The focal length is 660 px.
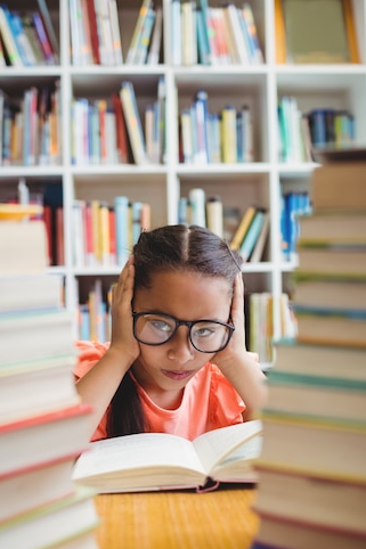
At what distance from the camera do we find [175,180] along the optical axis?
2743mm

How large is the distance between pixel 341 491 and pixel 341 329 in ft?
0.38

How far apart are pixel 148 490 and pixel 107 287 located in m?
2.19

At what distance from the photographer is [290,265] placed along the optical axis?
2.80 meters

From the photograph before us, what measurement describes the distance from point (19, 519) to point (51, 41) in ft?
8.52

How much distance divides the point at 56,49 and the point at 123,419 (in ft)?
6.32

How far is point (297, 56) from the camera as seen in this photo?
2923 millimetres

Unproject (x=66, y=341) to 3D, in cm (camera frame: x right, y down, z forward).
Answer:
(-10, 5, 54)

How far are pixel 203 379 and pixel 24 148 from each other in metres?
1.55

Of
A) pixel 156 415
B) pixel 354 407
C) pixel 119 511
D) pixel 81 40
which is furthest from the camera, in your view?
pixel 81 40

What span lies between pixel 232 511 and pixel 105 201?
97.4 inches

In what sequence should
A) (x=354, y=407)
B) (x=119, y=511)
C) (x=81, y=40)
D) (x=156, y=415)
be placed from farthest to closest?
(x=81, y=40) > (x=156, y=415) > (x=119, y=511) > (x=354, y=407)

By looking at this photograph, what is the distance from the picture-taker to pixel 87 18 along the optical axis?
9.09ft

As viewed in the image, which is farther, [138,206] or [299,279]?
[138,206]

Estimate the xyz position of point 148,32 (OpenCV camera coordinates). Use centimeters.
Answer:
(-14, -101, 279)

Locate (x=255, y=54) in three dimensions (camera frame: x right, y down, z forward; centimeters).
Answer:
(31, -92, 282)

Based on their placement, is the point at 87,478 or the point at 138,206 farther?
the point at 138,206

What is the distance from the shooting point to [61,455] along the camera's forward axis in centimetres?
52

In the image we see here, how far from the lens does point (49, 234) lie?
2763 millimetres

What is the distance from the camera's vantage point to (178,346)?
1.23 metres

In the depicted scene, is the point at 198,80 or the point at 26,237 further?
the point at 198,80

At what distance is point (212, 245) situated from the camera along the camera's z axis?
1414 mm

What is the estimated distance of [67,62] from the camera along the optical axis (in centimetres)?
273
